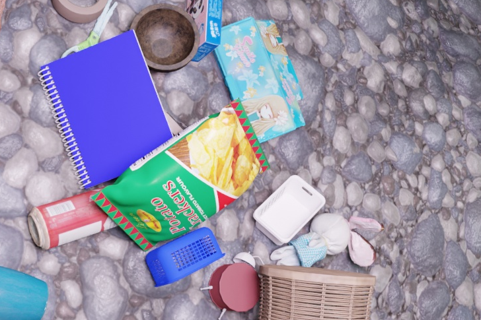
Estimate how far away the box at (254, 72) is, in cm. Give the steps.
Opposite edges: (238, 21), (283, 135)
True size ≈ 23.3 cm
Size in pixels = sqrt((283 - 238)^2 + (135 - 21)^2) = 123 px
Focal length ≈ 610 px
Depth = focal length * true size / size in pixels = 610 * 23.3 / 123 = 115.6 cm
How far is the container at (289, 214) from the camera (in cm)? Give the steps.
Opposite edges: (311, 185), (263, 234)
True size ≈ 12.5 cm
Size in pixels = sqrt((311 - 263)^2 + (234 - 185)^2) = 69 px
Depth = focal length * true size / size in pixels = 610 * 12.5 / 69 = 110.5 cm
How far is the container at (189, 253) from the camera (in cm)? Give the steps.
Opposite edges: (150, 272), (216, 240)
True size ≈ 12.1 cm
Size in pixels = sqrt((216 - 150)^2 + (272 - 240)^2) = 73 px
Depth = focal length * true size / size in pixels = 610 * 12.1 / 73 = 101.1 cm
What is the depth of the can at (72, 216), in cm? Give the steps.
Opposite edges: (30, 236), (104, 212)
True size ≈ 12.1 cm
Size in pixels = sqrt((104 - 30)^2 + (236 - 212)^2) = 78 px
Depth = focal length * true size / size in pixels = 610 * 12.1 / 78 = 94.6 cm
